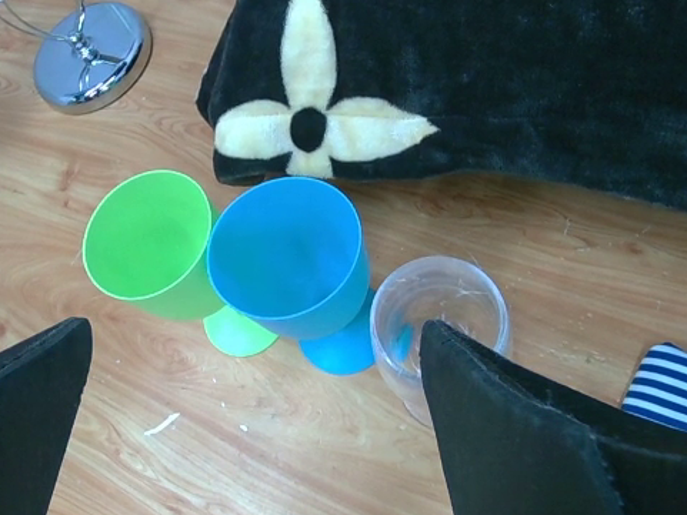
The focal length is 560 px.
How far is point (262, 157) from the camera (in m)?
0.37
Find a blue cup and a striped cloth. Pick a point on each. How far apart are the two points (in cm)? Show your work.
Blue cup: at (289, 264), depth ≈ 36.2 cm
Striped cloth: at (683, 390), depth ≈ 34.0 cm
Difference across the image ≈ 25.6 cm
Depth difference = 36.2 - 34.0 = 2.2 cm
Straight-line distance = √(difference across the image² + depth difference²) = √(25.6² + 2.2²) = 25.7 cm
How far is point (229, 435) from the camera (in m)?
0.43
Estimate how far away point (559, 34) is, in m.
0.27
